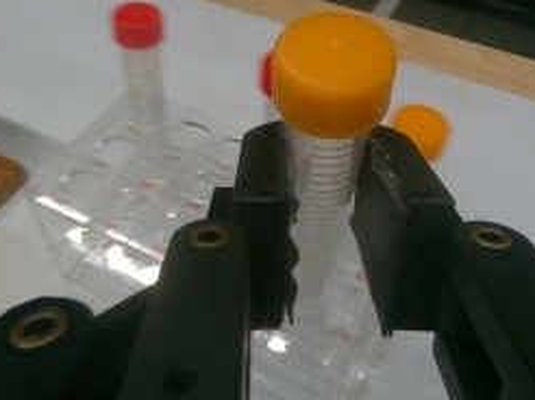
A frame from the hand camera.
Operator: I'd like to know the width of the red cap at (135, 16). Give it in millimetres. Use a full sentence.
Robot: Measured across, the red cap at (135, 16) comes to 18 millimetres.
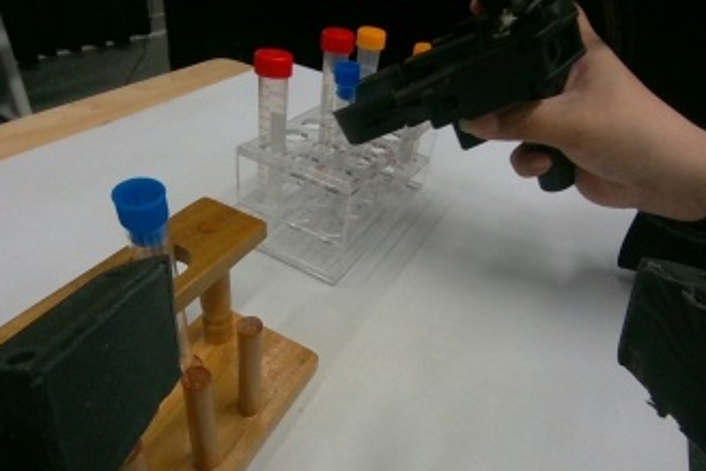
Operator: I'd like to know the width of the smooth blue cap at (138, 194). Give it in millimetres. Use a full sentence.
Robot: Measured across, the smooth blue cap at (138, 194) comes to 15 millimetres.
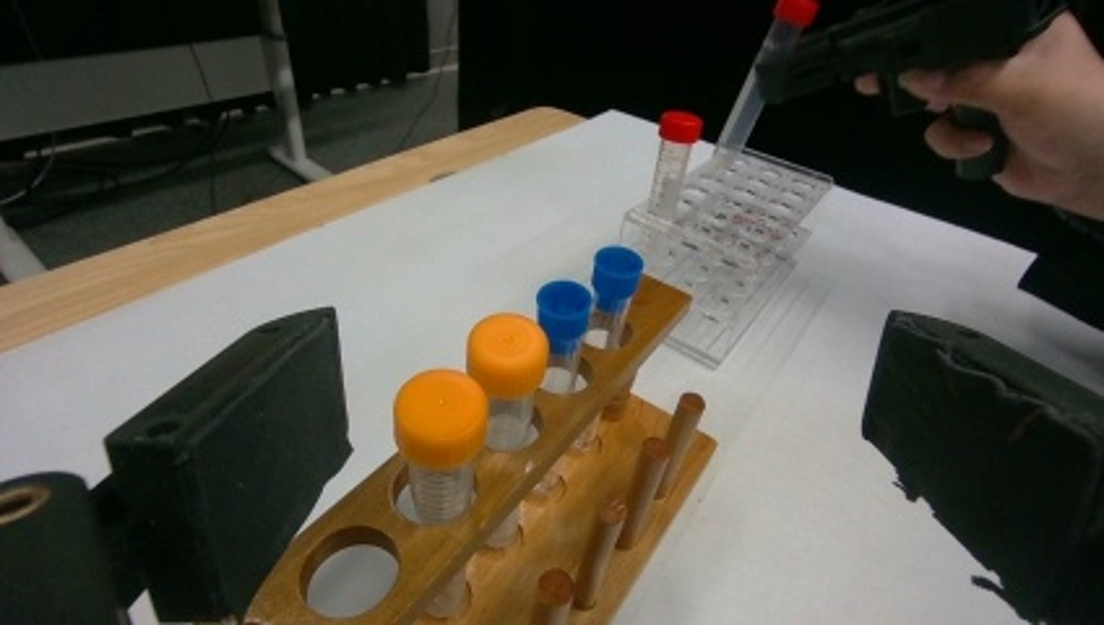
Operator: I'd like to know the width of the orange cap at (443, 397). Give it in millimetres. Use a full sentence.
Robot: Measured across, the orange cap at (443, 397) comes to 20 millimetres.
